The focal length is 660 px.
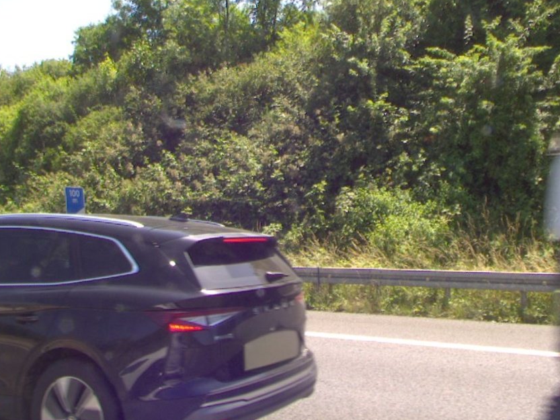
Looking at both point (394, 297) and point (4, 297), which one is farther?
point (394, 297)

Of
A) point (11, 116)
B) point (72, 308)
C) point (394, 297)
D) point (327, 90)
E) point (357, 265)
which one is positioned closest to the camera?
point (72, 308)

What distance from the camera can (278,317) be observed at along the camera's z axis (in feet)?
13.3

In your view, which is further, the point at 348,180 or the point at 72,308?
the point at 348,180

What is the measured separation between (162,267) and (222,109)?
709 inches

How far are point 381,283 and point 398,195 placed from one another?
3.92 m

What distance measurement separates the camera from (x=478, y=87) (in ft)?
54.9

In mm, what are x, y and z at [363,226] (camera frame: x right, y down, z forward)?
(1935, 365, 15673)

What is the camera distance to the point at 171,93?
2499cm

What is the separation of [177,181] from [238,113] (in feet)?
10.3

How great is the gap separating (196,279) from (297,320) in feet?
2.74

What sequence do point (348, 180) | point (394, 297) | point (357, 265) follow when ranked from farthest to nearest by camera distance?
1. point (348, 180)
2. point (357, 265)
3. point (394, 297)

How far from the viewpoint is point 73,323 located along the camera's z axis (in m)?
3.91

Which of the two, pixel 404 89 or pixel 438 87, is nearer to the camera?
pixel 438 87

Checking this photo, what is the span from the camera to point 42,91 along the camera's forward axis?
94.0 feet

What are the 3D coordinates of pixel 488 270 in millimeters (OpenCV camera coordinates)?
(3784, 1071, 12289)

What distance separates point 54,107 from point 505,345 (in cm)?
2286

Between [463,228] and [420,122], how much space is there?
3.96 metres

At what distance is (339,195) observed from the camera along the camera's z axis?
1742 centimetres

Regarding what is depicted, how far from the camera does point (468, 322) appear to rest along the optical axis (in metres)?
11.3

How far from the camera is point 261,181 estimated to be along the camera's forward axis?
17757 millimetres

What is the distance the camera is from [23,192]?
2445cm

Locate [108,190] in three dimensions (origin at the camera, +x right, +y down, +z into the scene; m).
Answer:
(-5.51, -0.61, 20.89)
